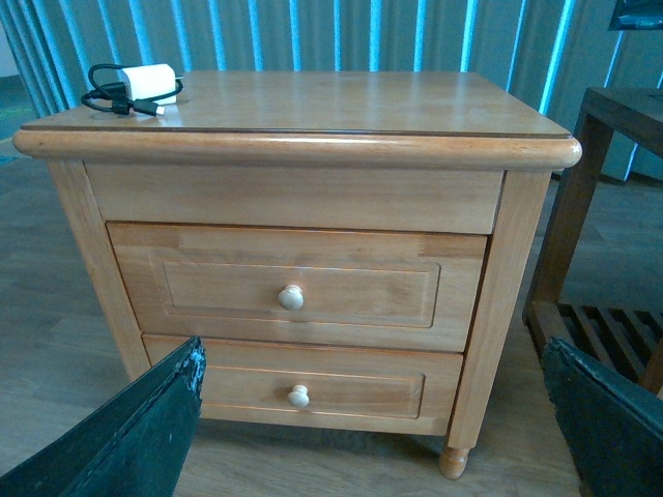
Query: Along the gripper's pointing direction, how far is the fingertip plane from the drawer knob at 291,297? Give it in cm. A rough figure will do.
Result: About 25 centimeters
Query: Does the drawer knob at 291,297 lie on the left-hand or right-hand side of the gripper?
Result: Left
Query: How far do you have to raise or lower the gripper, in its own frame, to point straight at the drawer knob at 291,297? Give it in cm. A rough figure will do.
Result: Down 17 centimeters
